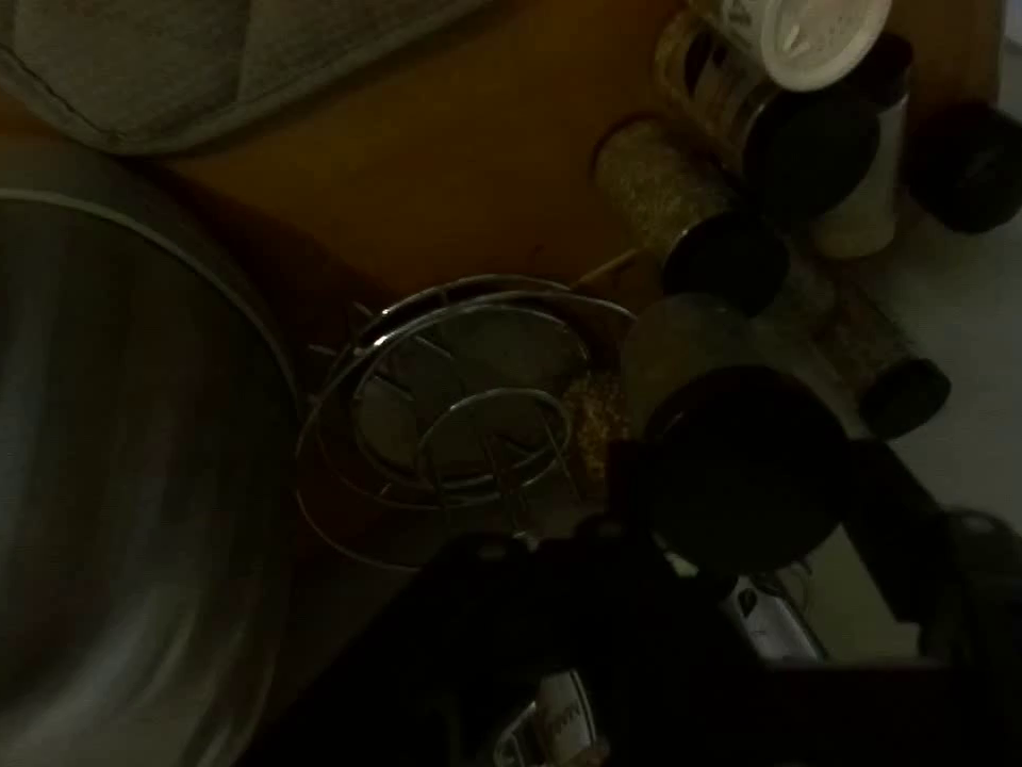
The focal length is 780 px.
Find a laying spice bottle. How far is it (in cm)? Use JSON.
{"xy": [719, 248], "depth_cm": 26.3}
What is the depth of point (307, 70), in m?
0.254
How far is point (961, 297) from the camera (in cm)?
40.7
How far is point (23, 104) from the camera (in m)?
0.236
